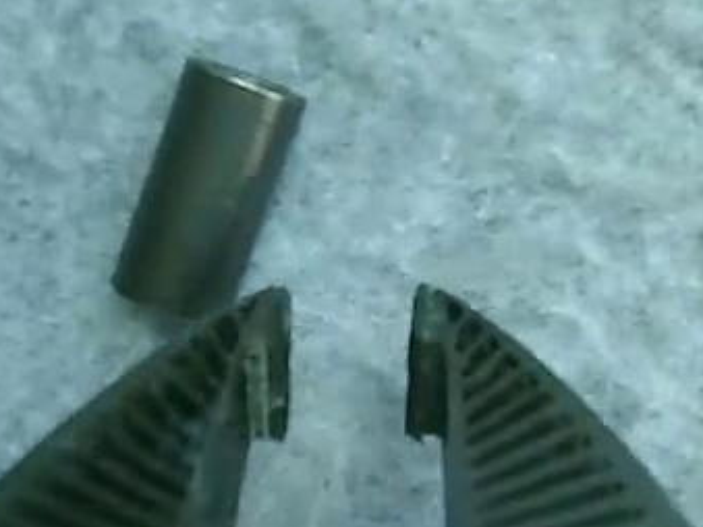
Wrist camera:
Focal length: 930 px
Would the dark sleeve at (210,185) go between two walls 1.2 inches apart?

yes

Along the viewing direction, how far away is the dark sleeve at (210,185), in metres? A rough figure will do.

around 0.12 metres

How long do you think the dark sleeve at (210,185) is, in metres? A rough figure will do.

around 0.03 metres

